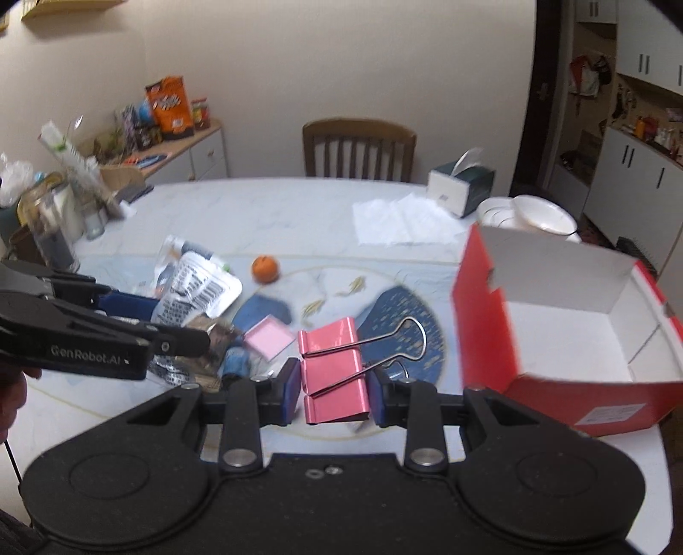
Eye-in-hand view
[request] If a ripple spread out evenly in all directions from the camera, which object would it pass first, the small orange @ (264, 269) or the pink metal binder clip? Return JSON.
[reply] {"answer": "the pink metal binder clip"}
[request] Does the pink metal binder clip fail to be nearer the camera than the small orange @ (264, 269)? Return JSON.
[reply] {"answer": "no"}
